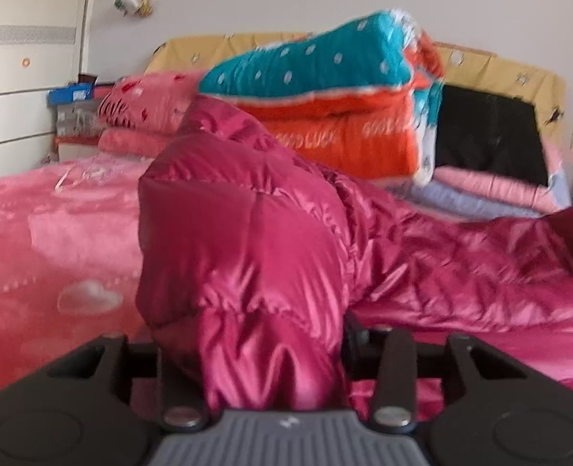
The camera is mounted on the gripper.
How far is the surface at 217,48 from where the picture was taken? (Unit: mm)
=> Looks like 1440 mm.
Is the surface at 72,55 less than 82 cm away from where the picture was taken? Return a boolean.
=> False
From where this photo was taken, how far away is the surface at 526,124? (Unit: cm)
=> Looks like 87.2 cm.
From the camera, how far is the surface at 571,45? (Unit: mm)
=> Somewhere near 914 mm.
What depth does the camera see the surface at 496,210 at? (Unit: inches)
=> Approximately 32.7 in.
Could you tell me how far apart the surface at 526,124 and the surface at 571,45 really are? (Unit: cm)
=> Roughly 55.7 cm.
